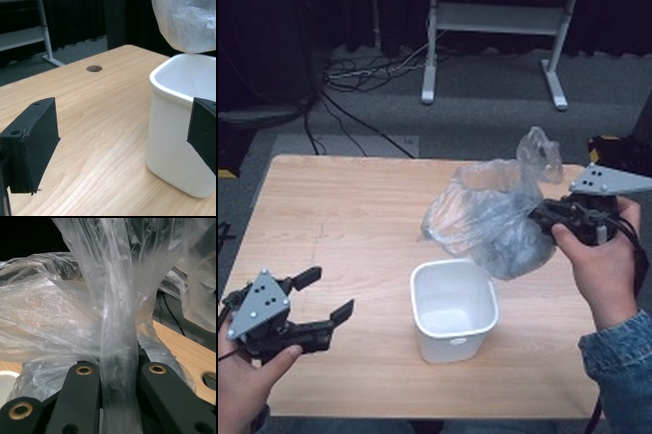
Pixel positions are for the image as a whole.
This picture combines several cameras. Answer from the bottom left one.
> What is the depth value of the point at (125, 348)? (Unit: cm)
8.5 cm
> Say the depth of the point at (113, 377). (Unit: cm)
8.2 cm
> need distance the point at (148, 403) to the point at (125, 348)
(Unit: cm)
2.3 cm
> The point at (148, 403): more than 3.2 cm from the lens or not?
yep
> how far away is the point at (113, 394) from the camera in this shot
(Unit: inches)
3.2 in
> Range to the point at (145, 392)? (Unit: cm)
7.3 cm
